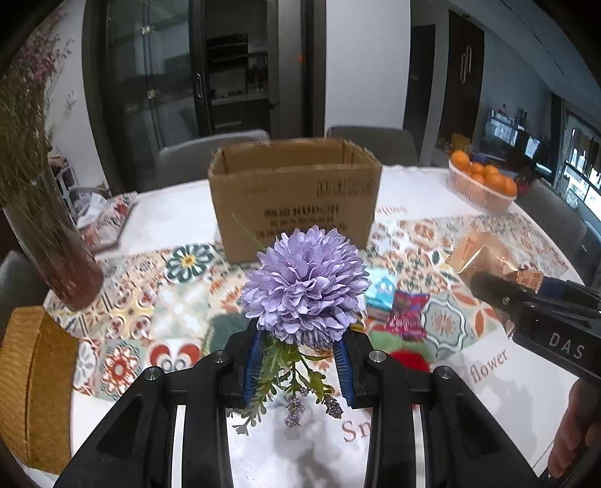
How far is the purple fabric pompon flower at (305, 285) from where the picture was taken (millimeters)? 86 mm or so.
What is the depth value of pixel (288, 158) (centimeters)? The camera is 38.9 cm from pixel (288, 158).
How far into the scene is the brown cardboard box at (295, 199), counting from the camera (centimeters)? That's 29.1 cm.
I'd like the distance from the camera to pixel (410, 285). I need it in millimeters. Depth: 325 mm.
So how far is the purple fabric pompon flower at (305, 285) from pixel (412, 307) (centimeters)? Just about 23.3 cm.
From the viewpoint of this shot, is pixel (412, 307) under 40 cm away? yep
